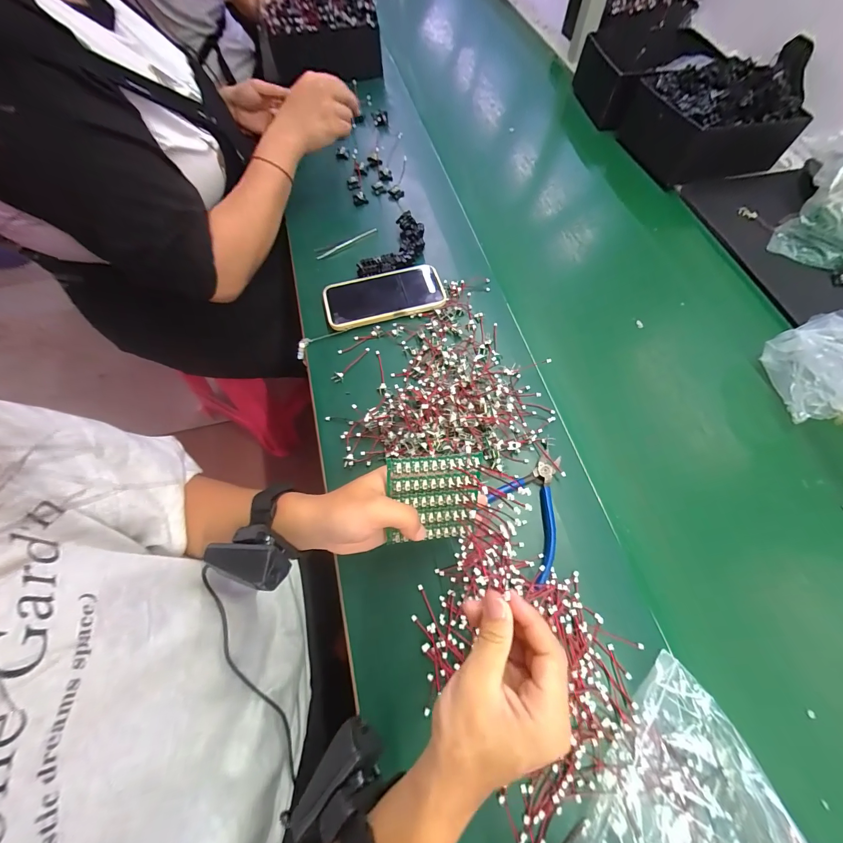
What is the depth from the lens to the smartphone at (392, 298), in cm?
51.5
